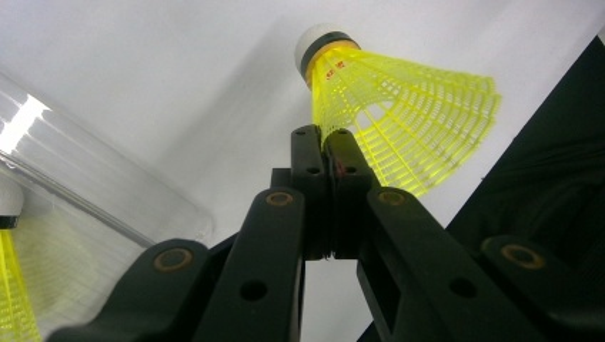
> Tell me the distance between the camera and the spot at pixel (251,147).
Its depth is about 0.181 m.
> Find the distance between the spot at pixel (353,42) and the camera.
It's about 0.113 m away.
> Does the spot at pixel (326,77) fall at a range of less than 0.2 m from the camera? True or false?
true
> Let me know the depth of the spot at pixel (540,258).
0.060 m.
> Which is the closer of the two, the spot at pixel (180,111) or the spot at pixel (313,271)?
The spot at pixel (180,111), by the look of it.
